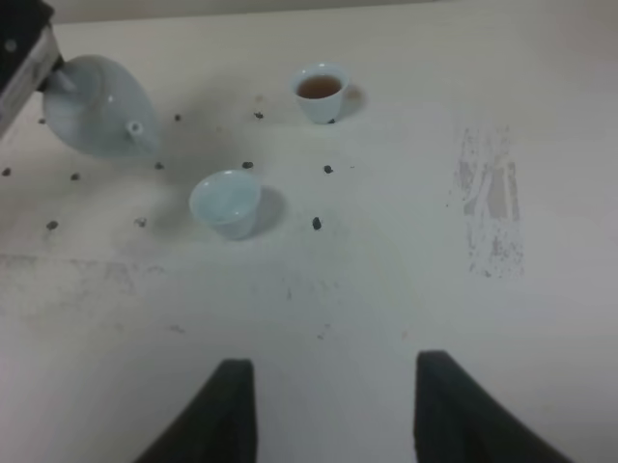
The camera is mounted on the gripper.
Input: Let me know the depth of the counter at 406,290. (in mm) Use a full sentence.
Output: In this image, the depth of the counter at 406,290 is roughly 433 mm.
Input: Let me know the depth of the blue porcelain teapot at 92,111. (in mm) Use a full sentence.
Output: In this image, the depth of the blue porcelain teapot at 92,111 is roughly 412 mm.
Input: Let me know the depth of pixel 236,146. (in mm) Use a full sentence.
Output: In this image, the depth of pixel 236,146 is roughly 572 mm.
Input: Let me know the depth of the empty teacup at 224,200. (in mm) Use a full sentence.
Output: In this image, the depth of the empty teacup at 224,200 is roughly 489 mm.
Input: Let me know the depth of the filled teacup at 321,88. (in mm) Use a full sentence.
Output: In this image, the depth of the filled teacup at 321,88 is roughly 566 mm.
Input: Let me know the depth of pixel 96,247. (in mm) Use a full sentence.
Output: In this image, the depth of pixel 96,247 is roughly 510 mm.
